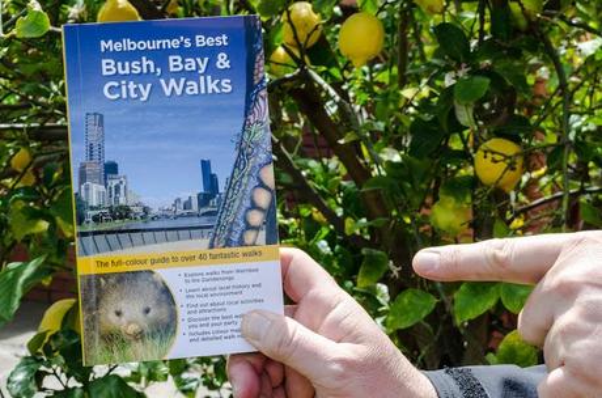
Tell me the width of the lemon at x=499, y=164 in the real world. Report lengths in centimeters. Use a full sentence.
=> To fit around the lemon at x=499, y=164, the fingers should spread 5.5 cm.
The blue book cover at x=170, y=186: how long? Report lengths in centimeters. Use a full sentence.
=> Physically, the blue book cover at x=170, y=186 is about 24.8 cm in length.
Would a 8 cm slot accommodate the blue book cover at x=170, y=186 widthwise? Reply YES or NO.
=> NO
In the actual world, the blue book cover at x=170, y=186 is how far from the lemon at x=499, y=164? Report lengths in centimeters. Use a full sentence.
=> The blue book cover at x=170, y=186 and the lemon at x=499, y=164 are 47.8 cm apart.
